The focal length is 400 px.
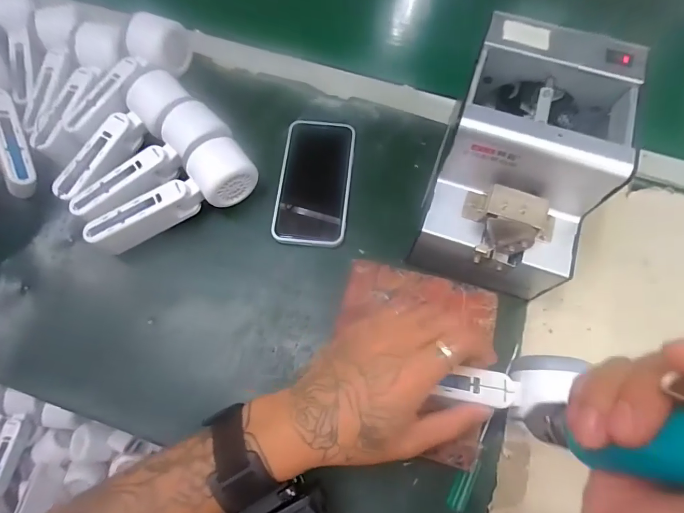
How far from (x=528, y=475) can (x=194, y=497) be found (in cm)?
26.3

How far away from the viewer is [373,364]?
25.8 cm

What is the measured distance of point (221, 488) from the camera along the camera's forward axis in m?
0.251

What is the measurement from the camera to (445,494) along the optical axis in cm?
33.1

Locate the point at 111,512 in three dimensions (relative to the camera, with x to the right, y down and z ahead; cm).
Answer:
(-14.3, 15.9, 24.9)

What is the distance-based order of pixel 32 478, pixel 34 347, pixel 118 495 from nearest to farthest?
1. pixel 118 495
2. pixel 34 347
3. pixel 32 478

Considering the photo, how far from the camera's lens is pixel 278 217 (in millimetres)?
413

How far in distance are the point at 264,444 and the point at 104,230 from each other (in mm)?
251

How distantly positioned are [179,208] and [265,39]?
1.158 metres

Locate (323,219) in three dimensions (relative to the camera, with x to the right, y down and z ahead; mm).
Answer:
(-20, -37, 411)

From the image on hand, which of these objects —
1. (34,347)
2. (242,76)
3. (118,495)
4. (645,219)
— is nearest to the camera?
(118,495)

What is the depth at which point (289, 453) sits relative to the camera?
0.260 m

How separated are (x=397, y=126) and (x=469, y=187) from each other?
0.158m

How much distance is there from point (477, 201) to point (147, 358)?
32.8 centimetres

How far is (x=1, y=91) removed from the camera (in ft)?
1.326

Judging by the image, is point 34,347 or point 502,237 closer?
point 502,237

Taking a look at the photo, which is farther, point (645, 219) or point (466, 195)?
point (645, 219)

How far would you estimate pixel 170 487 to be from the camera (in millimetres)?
257

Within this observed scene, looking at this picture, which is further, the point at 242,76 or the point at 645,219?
the point at 242,76

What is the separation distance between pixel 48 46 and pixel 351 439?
1.647 ft

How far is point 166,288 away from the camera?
15.67 inches

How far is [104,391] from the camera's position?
0.353 metres

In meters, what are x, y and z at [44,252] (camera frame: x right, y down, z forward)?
(-0.298, -0.004, 0.402)
